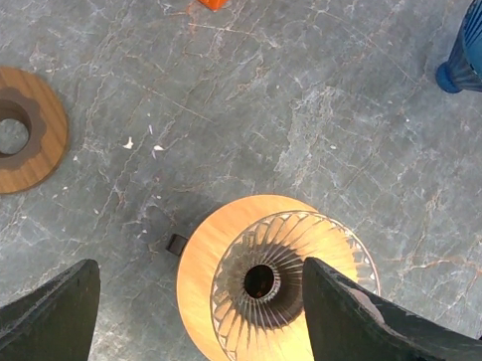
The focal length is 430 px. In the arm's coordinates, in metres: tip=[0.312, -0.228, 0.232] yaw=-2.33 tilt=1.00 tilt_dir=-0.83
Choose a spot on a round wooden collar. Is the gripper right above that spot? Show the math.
Round wooden collar: at (0, 93)
Spot straight below the gripper: (180, 266)
Gap right in the image ≈ -0.135 m
Gap up in the image ≈ 0.134 m
Image right, in the arm's axes = (cos(yaw), sin(yaw)) = (cos(-2.33), sin(-2.33)) = (-0.688, -0.725)
Image up, in the arm's axes = (-sin(yaw), cos(yaw)) = (0.725, -0.688)
Move = gap right · image right + gap up · image up = -0.135 · (-0.688, -0.725) + 0.134 · (0.725, -0.688) = (0.190, 0.006) m
Target = tip + move = (0.312, -0.228) + (0.190, 0.006) = (0.502, -0.222) m
Length of the move = √(0.190² + 0.006²) = 0.190 m
Lined up (within 0.02 m)? 0.190 ≥ 0.02, so no
